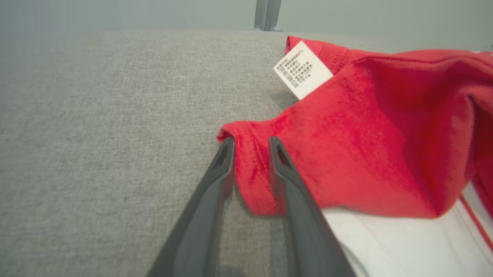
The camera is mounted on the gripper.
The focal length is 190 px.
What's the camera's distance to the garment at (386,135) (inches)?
About 4 in

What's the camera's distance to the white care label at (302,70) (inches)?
About 5 in

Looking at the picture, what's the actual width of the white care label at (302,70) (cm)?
About 3 cm

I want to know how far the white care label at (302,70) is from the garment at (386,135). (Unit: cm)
About 6 cm

